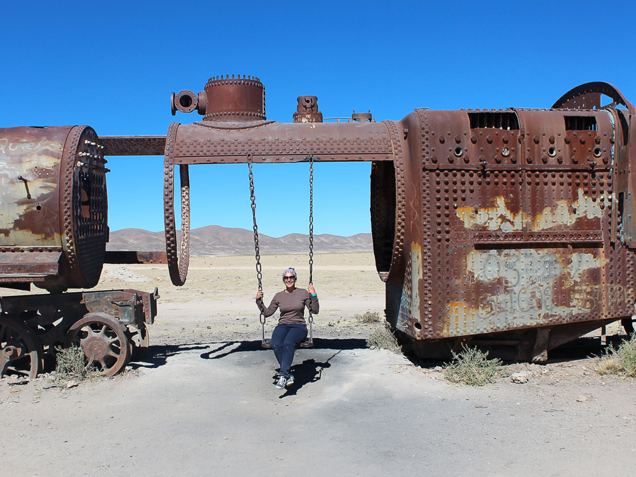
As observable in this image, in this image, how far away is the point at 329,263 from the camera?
1691 inches

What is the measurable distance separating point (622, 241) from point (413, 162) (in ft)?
9.92

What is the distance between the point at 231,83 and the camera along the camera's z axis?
8.16 meters

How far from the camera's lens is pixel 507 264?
6.98 metres

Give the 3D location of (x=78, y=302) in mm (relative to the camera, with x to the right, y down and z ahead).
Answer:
(-3247, 874, 7375)

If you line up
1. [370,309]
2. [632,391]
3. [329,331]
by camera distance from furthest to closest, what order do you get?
[370,309]
[329,331]
[632,391]

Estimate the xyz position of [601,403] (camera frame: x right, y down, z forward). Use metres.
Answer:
(3.12, 1.81, 6.00)

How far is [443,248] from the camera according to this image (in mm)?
6878

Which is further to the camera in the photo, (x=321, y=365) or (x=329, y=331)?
(x=329, y=331)

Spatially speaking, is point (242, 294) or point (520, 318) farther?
point (242, 294)

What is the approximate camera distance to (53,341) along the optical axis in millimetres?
7380

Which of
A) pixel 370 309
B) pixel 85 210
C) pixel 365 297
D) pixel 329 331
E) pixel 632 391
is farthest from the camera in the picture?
pixel 365 297

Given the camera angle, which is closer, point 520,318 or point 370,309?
point 520,318

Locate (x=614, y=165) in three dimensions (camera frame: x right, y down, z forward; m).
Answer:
(3.94, -0.97, 7.19)

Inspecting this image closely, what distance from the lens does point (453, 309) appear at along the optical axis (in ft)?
22.7

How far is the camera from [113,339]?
7.32m

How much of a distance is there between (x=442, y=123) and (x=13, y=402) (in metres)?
6.16

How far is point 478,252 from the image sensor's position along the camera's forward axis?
6.94 m

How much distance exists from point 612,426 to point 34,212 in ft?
23.6

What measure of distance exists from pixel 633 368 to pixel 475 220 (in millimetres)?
2711

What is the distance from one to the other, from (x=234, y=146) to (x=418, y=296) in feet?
10.5

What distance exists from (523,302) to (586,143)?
2.25m

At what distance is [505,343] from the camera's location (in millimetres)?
7408
